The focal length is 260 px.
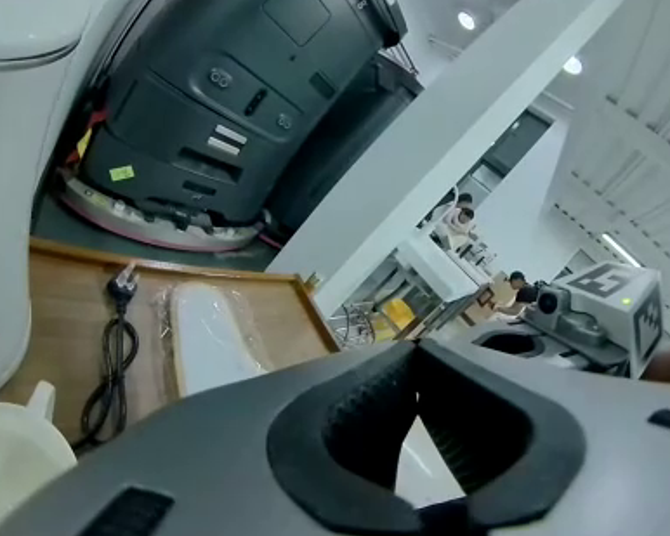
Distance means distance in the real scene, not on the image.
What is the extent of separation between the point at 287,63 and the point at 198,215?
527 mm

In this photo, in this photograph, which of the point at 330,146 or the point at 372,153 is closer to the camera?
the point at 372,153

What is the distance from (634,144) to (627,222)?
5.996 feet

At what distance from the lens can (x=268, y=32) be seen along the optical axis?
1.608ft

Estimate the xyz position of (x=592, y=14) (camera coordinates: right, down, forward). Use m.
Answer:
(0.881, -0.920, 0.354)

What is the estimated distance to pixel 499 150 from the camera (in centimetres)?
486.1

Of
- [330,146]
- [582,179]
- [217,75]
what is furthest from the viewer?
[582,179]

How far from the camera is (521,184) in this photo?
4374mm

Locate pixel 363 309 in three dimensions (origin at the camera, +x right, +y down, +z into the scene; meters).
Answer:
(0.166, 0.254, 1.605)

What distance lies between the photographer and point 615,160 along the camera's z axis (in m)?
1.670

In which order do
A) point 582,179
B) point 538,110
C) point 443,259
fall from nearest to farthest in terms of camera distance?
point 443,259
point 582,179
point 538,110

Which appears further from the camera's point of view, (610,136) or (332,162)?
(610,136)

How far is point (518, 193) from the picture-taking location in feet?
14.494

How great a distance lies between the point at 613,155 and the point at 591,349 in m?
3.464

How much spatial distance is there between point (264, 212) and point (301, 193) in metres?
0.187

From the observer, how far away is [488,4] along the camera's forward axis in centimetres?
240.4

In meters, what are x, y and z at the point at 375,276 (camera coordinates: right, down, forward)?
(0.251, 0.058, 1.652)

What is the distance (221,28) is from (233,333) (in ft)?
2.061

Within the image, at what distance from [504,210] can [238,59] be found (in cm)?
559.4

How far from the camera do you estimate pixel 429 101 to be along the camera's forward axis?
0.688 meters

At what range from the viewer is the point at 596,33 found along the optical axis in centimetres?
76.0

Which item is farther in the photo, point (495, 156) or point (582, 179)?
point (495, 156)

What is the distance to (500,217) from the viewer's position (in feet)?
15.223
